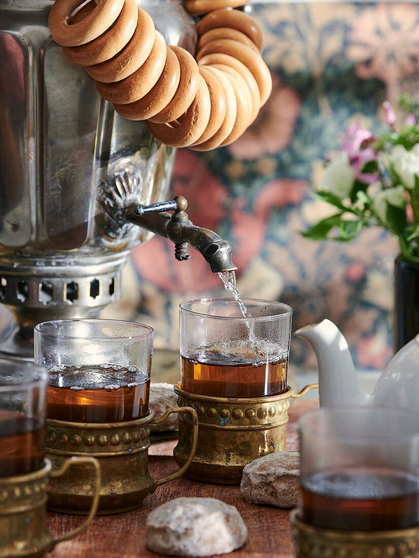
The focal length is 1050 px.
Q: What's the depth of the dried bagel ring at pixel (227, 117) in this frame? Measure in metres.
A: 0.766 metres.
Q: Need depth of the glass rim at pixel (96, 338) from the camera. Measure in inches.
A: 25.4 inches.
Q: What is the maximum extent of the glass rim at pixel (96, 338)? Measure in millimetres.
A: 77 millimetres.
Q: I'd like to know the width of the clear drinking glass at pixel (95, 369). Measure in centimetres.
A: 7.7 centimetres.
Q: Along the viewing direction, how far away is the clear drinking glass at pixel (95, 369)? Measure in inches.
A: 26.2 inches.
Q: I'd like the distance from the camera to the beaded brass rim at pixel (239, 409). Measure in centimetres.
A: 69.8 centimetres.
